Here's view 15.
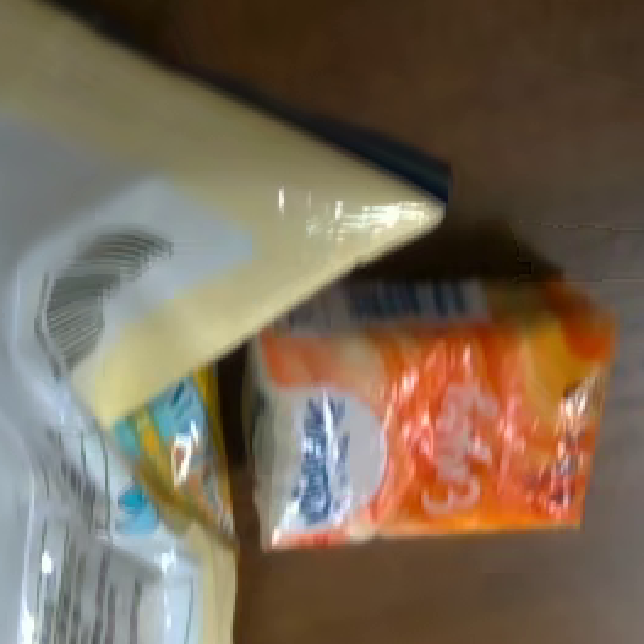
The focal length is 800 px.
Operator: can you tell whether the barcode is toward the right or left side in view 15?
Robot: left
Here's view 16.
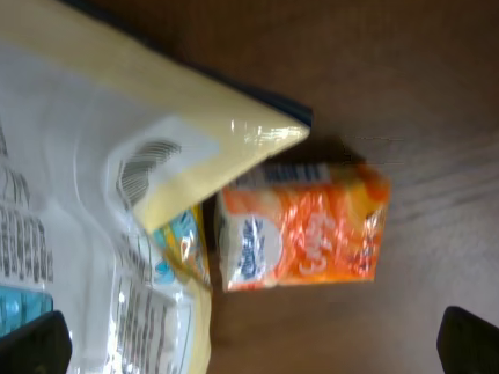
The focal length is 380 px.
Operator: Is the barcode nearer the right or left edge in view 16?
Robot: left
